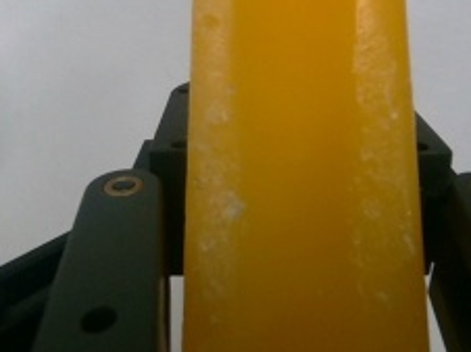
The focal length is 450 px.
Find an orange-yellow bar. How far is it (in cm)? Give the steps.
Location: (305, 278)
Opposite edges: (190, 127), (413, 127)
Apparent size = 413 - 190 = 223 px
Physical size ≈ 3.7 cm
Distance from the camera = focal length · physical size / apparent size = 450 · 3.7 / 223 = 7.5 cm
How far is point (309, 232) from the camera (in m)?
0.070
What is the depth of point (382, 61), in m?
0.077
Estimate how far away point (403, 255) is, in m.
0.070
